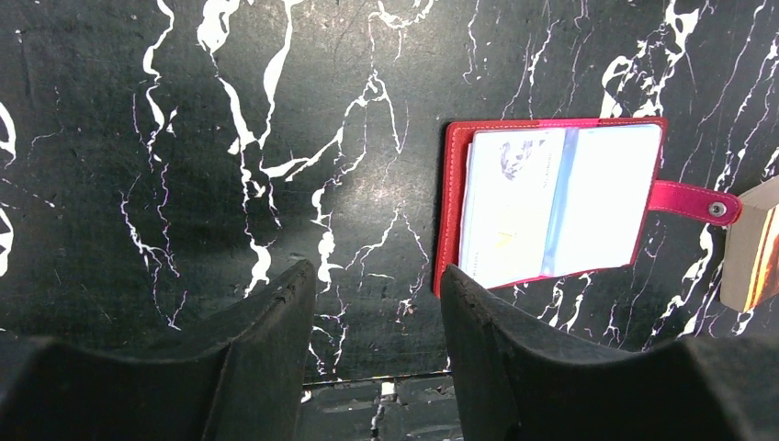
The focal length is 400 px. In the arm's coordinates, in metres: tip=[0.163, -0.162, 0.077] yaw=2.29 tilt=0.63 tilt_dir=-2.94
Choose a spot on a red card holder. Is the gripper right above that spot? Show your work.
Red card holder: at (709, 206)
Where the gripper would land: (336, 220)
Offset right in the picture: about 0.237 m
Offset up in the picture: about -0.006 m (measured parallel to the ground, though from here the point appears above the landing spot)
Picture right, in the arm's axes = (cos(yaw), sin(yaw)) = (cos(2.29), sin(2.29)) = (-0.659, 0.752)
Picture up, in the arm's axes = (-sin(yaw), cos(yaw)) = (-0.752, -0.659)
Move = offset right * picture right + offset up * picture up = 0.237 * (-0.659, 0.752) + (-0.006) * (-0.752, -0.659) = (-0.152, 0.182) m
Goal = tip + move = (0.163, -0.162) + (-0.152, 0.182) = (0.011, 0.020) m
Length of the move = sqrt((-0.152)^2 + 0.182^2) = 0.237 m
Lined up (within 0.02 m)? 0.237 >= 0.02, so no
